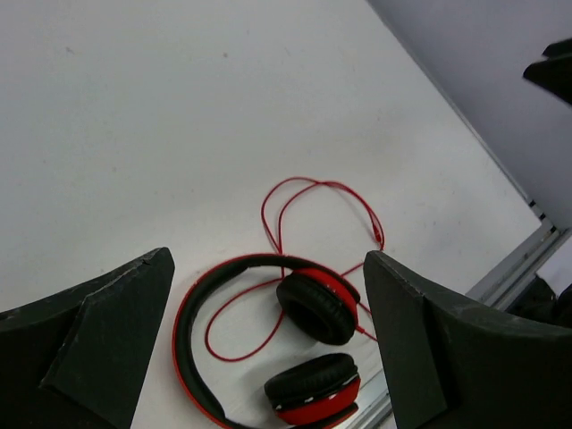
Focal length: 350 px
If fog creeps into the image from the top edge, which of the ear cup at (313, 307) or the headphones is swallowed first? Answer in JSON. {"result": "the ear cup"}
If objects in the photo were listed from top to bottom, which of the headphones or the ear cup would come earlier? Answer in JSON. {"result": "the ear cup"}
